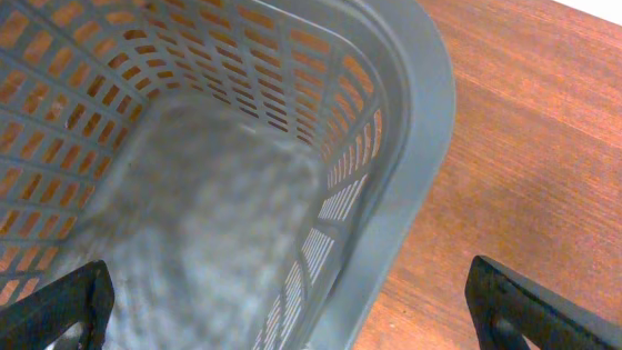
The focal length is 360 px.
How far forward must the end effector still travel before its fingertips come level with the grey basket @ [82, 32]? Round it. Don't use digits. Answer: Ten inches
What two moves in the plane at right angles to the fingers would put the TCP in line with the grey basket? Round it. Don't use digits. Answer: Left by seven inches and up by one inch
